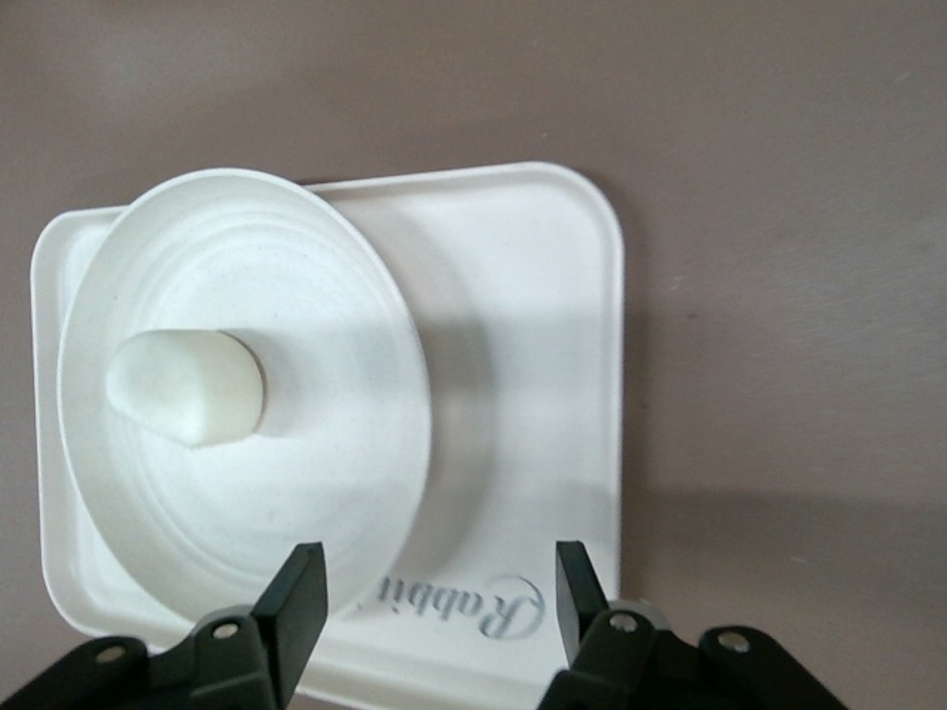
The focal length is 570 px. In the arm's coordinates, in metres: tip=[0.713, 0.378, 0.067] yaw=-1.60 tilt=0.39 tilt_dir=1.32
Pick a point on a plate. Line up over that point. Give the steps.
Plate: at (238, 252)
Spot straight below the gripper: (511, 503)
Offset right in the picture ≈ -0.129 m
Offset up in the picture ≈ 0.107 m
Picture right, in the arm's axes = (cos(yaw), sin(yaw)) = (cos(-1.60), sin(-1.60)) = (-0.029, -1.000)
Picture up, in the arm's axes = (-sin(yaw), cos(yaw)) = (1.000, -0.029)
Move = offset right × picture right + offset up × picture up = -0.129 × (-0.029, -1.000) + 0.107 × (1.000, -0.029) = (0.111, 0.126) m
New position = tip + move = (0.713, 0.378) + (0.111, 0.126) = (0.824, 0.504) m
Length of the move = √(0.111² + 0.126²) = 0.168 m
Lined up before moving (within 0.02 m)? 0.168 ≥ 0.02, so no
